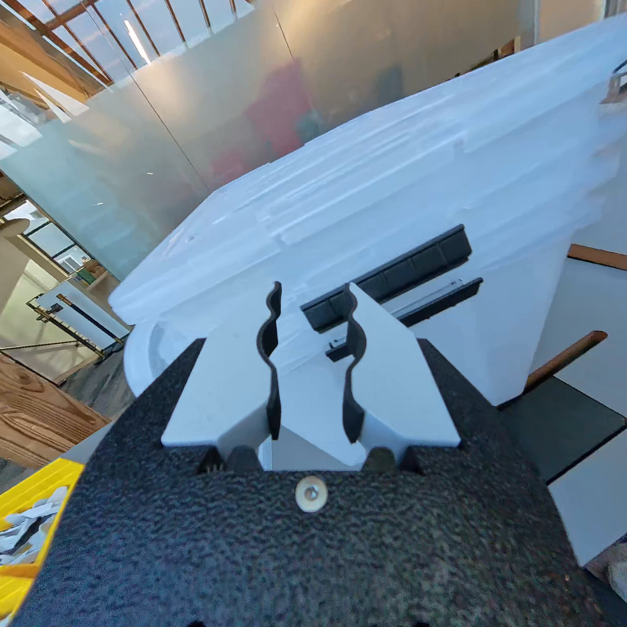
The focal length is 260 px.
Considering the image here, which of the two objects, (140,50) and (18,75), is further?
(18,75)

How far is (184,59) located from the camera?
157.4 cm

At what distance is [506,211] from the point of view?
0.188 metres

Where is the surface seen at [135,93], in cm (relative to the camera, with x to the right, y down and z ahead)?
(-106.9, -131.8, 157.9)

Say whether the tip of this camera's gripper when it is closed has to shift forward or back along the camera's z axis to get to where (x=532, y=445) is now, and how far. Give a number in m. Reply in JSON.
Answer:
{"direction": "forward", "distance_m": 0.210}

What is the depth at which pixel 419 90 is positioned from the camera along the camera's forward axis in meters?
2.101

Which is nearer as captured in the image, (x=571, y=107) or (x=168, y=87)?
(x=571, y=107)

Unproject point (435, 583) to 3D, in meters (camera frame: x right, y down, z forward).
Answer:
(0.019, 0.041, 0.040)

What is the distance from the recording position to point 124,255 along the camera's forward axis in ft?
6.488

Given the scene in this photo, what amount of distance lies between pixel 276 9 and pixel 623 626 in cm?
258.9

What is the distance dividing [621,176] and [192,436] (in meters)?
1.020

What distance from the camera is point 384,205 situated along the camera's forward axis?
17.3 cm

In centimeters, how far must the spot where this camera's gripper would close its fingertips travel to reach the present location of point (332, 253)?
4.5

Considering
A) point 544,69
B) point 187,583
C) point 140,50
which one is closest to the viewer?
point 187,583

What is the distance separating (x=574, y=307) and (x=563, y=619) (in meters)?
0.625

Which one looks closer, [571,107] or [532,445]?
[571,107]

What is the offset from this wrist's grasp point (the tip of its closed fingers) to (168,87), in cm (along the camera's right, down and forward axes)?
(-88.6, -137.0, 145.7)

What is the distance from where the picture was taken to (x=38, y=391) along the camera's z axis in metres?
0.919

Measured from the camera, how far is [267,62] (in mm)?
1701

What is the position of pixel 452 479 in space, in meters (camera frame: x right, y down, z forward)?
(0.030, 0.035, 0.056)

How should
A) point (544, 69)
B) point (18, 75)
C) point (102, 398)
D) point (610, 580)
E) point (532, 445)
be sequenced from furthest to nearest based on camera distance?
point (102, 398) > point (18, 75) > point (532, 445) > point (610, 580) > point (544, 69)

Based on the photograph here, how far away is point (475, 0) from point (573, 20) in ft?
4.023

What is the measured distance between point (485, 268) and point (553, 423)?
1.049 ft

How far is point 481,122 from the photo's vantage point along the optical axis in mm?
154

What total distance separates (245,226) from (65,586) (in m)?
0.165

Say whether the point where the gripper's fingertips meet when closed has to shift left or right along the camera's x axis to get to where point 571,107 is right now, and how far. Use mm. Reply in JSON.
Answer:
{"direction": "right", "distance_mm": 158}

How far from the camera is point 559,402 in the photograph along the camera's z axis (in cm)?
38.4
